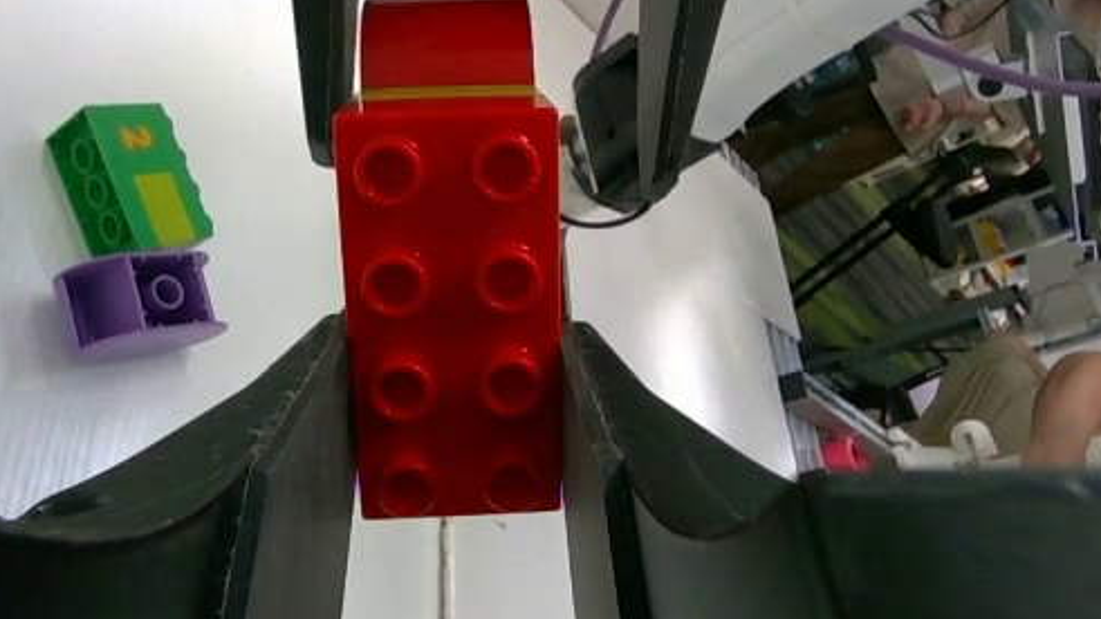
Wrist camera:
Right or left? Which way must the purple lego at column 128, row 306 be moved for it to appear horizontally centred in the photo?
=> Right
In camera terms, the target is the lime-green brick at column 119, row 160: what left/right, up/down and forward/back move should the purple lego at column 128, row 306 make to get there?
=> Left: 2 centimeters, up: 6 centimeters, forward: 3 centimeters
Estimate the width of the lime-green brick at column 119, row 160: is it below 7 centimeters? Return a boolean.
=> True
